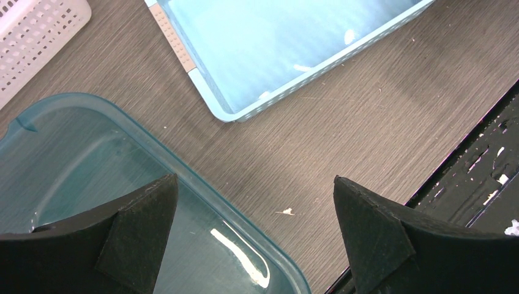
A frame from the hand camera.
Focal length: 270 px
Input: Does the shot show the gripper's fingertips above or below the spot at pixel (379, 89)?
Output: In the shot, the gripper's fingertips are below the spot at pixel (379, 89).
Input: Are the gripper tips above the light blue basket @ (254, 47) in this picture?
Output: No.
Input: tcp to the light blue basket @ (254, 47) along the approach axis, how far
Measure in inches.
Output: 9.2 in in the pointing direction.
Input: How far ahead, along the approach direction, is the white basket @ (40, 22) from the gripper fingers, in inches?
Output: Approximately 8.0 in.
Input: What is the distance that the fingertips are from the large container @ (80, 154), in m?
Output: Distance is 0.299 m.
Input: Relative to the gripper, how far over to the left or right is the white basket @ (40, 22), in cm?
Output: About 23.4 cm to the left, I think.
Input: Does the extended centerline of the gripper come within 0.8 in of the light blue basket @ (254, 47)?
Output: No.
